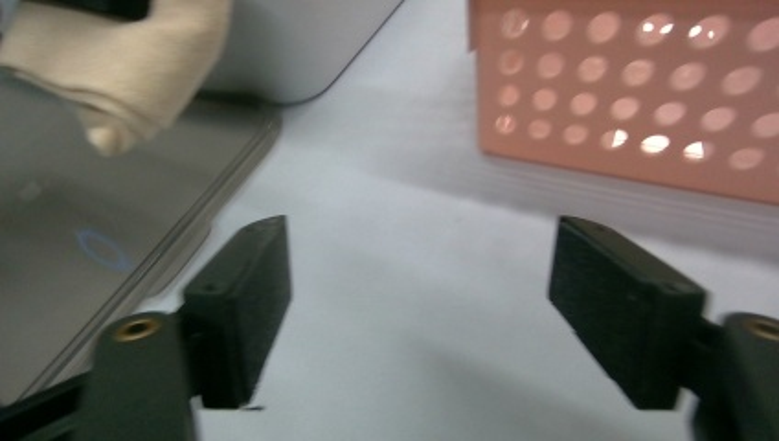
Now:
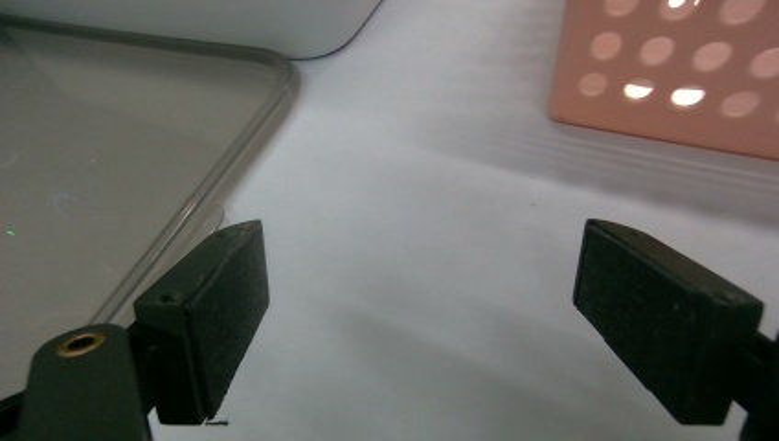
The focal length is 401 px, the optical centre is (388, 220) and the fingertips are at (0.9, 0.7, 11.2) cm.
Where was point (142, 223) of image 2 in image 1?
[144, 236]
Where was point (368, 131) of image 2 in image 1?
[334, 163]
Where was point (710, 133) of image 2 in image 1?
[617, 163]
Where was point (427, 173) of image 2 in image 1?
[379, 196]
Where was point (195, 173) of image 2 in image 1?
[190, 197]
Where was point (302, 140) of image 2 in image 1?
[279, 171]
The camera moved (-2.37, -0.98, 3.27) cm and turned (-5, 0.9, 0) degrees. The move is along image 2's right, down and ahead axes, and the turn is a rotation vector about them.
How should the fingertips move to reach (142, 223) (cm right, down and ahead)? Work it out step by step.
In image 1: (144, 236)
Lens distortion: small
Corrected for the turn = (144, 236) rotated by (5, -0.9, 0) degrees = (135, 201)
Disparity in y = 201 - 223 = -22 px
Pixels from centre = 201 - 220 = -19 px
Depth = (focal length * move down - pixels from centre * move ahead) / disparity = (401 * (-0.98) - (-19) * 3.27) / (-22) = (-392.98 - (-62.13)) / (-22) = -330.85 / (-22) = 15.0 cm
Right of the camera = (x - centre x) * depth / focal length = (142 - 388) * 15.0 / 401 = -9.2 cm
Down from the camera = (y - centre y) * depth / focal length = (223 - 220) * 15.0 / 401 = 0.1 cm
From the fingertips = (right, down, depth) - fingertips = (-9.2, 0.1, 15.0) - (0.9, 0.7, 11.2) = (-10.1, -0.6, 3.8) cm
Would the fingertips close on that exact spot? no
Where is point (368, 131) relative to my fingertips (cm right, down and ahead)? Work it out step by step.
In image 1: (334, 163)
Lens distortion: small
Corrected for the turn = (334, 163) rotated by (5, -0.9, 0) degrees = (327, 127)
Disparity in x = 327 - 368 = -41 px
Pixels from centre = 327 - 388 = -61 px
Depth = (focal length * move right - pixels from centre * move ahead) / disparity = (401 * (-2.37) - (-61) * 3.27) / (-41) = (-950.37 - (-199.47)) / (-41) = -750.9 / (-41) = 18.3 cm
Right of the camera = (x - centre x) * depth / focal length = (368 - 388) * 18.3 / 401 = -0.9 cm
Down from the camera = (y - centre y) * depth / focal length = (131 - 220) * 18.3 / 401 = -4.1 cm
From the fingertips = (right, down, depth) - fingertips = (-0.9, -4.1, 18.3) - (0.9, 0.7, 11.2) = (-1.8, -4.8, 7.1) cm
Would the fingertips close on that exact spot? no
